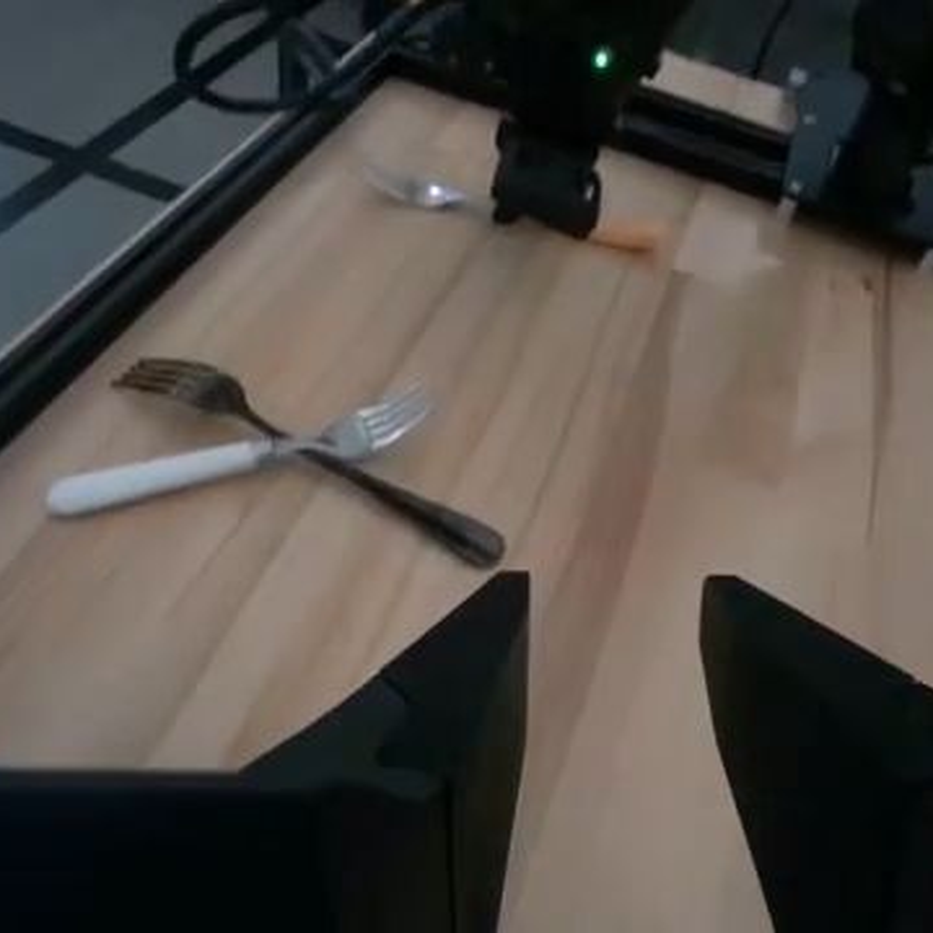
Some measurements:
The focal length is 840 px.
Compared with the right side of the image, does the left side show less or more of the cream-handled fork at pixel (226, 454)?
More.

A puck slides from the cream-handled fork at pixel (226, 454) horizontally toward the right border of the image. Will it go over the image's central vertical line?
Yes.

